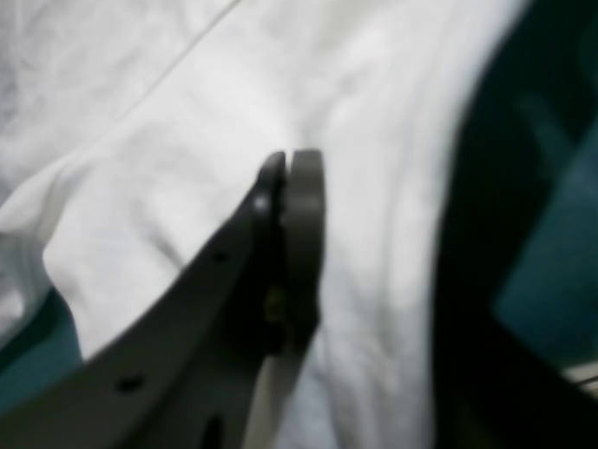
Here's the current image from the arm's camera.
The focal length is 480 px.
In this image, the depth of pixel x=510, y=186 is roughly 10.2 cm.
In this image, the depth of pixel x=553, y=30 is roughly 9.7 cm.
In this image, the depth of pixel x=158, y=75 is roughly 19.4 cm.
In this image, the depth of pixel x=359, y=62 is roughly 12.0 cm.
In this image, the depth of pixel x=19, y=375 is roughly 25.6 cm.
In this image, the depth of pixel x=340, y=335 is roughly 9.1 cm.
